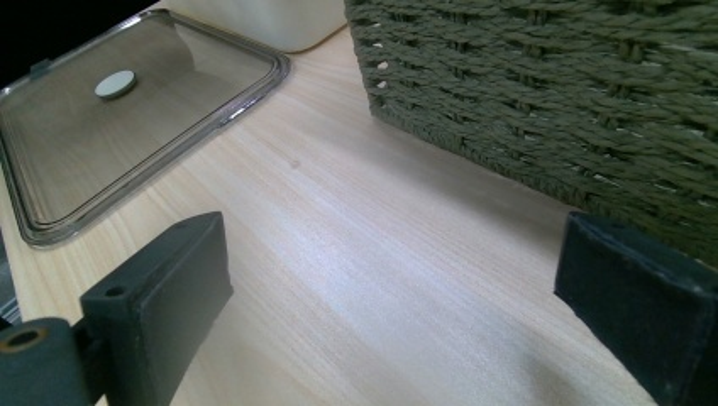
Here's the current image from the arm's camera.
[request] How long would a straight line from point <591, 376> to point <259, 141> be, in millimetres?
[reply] About 196 millimetres.
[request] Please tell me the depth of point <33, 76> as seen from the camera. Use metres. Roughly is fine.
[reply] About 0.39 metres.
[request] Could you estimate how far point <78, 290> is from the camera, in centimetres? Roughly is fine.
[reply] About 18 centimetres.
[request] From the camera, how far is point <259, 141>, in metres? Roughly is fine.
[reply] About 0.23 metres.
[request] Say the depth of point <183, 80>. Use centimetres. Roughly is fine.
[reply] About 30 centimetres.
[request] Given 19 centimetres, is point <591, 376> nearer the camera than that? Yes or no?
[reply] Yes.
